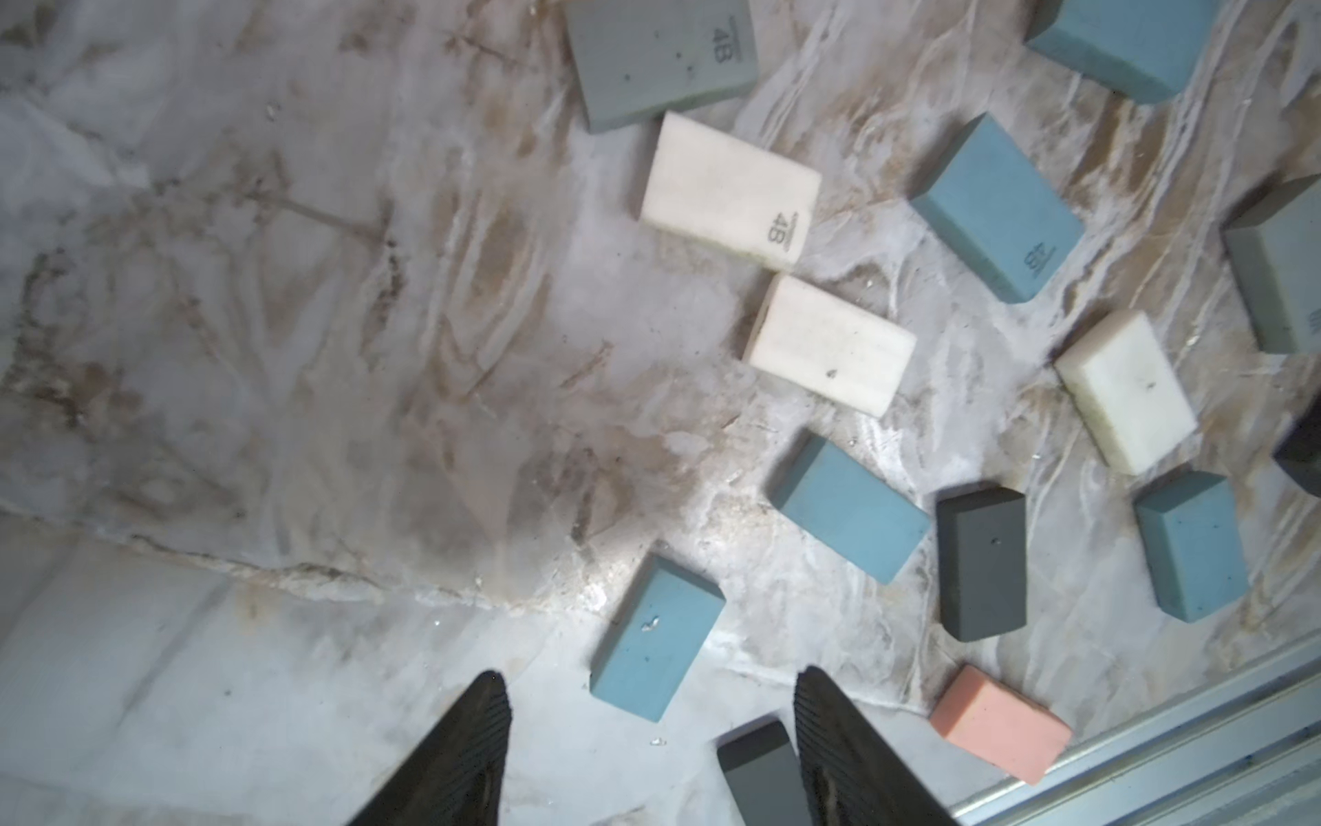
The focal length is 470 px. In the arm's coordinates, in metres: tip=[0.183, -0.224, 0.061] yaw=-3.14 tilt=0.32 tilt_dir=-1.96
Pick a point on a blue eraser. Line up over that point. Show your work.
Blue eraser: at (658, 637)
Spot straight below the gripper: (633, 573)
Offset right in the picture ≈ 0.006 m
Offset up in the picture ≈ -0.016 m
Picture right, in the arm's axes = (cos(yaw), sin(yaw)) = (cos(-3.14), sin(-3.14)) = (-1.000, -0.002)
Picture up, in the arm's axes = (-sin(yaw), cos(yaw)) = (0.002, -1.000)
Move = offset right · picture right + offset up · picture up = 0.006 · (-1.000, -0.002) + (-0.016) · (0.002, -1.000) = (-0.006, 0.016) m
Goal = tip + move = (0.183, -0.224) + (-0.006, 0.016) = (0.177, -0.208) m
Length of the move = √((-0.006)² + 0.016²) = 0.017 m
Already lined up (within 0.02 m)? 0.017 < 0.02, so yes
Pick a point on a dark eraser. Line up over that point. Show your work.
Dark eraser: at (757, 776)
Spot straight below the gripper: (633, 573)
Offset right in the picture ≈ 0.040 m
Offset up in the picture ≈ -0.067 m
Picture right, in the arm's axes = (cos(yaw), sin(yaw)) = (cos(-3.14), sin(-3.14)) = (-1.000, -0.002)
Picture up, in the arm's axes = (-sin(yaw), cos(yaw)) = (0.002, -1.000)
Move = offset right · picture right + offset up · picture up = 0.040 · (-1.000, -0.002) + (-0.067) · (0.002, -1.000) = (-0.040, 0.067) m
Goal = tip + move = (0.183, -0.224) + (-0.040, 0.067) = (0.143, -0.157) m
Length of the move = √((-0.040)² + 0.067²) = 0.078 m
Already lined up (within 0.02 m)? 0.078 ≥ 0.02, so no
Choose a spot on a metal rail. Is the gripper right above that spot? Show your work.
Metal rail: at (1178, 751)
Spot straight below the gripper: (633, 573)
Offset right in the picture ≈ 0.215 m
Offset up in the picture ≈ -0.083 m
Picture right, in the arm's axes = (cos(yaw), sin(yaw)) = (cos(-3.14), sin(-3.14)) = (-1.000, -0.002)
Picture up, in the arm's axes = (-sin(yaw), cos(yaw)) = (0.002, -1.000)
Move = offset right · picture right + offset up · picture up = 0.215 · (-1.000, -0.002) + (-0.083) · (0.002, -1.000) = (-0.215, 0.083) m
Goal = tip + move = (0.183, -0.224) + (-0.215, 0.083) = (-0.032, -0.141) m
Length of the move = √((-0.215)² + 0.083²) = 0.230 m
Lined up (within 0.02 m)? 0.230 ≥ 0.02, so no
